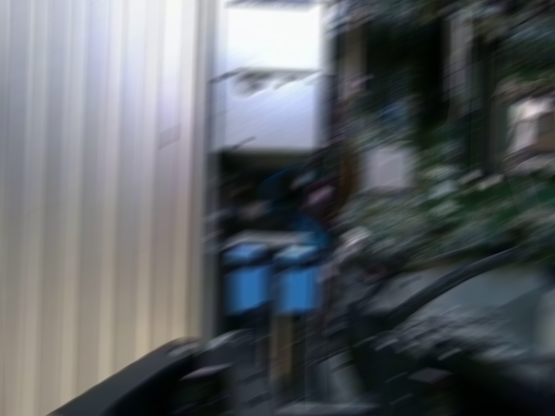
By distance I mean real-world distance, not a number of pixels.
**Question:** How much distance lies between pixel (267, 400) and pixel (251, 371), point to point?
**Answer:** 1.4 cm

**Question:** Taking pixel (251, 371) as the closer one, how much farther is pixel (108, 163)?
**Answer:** 27.2 cm

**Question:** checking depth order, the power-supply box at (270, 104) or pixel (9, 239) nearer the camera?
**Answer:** the power-supply box at (270, 104)

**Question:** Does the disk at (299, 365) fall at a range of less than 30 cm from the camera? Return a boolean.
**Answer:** true

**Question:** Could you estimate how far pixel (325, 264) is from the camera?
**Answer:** 25.5 cm

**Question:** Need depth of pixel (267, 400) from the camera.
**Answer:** 8.1 cm

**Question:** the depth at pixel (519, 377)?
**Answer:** 9.1 cm

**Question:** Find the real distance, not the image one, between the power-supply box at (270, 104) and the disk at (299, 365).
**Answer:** 16.3 cm

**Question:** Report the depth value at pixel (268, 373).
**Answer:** 9.2 cm

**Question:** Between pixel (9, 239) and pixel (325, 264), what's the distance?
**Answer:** 33.7 cm

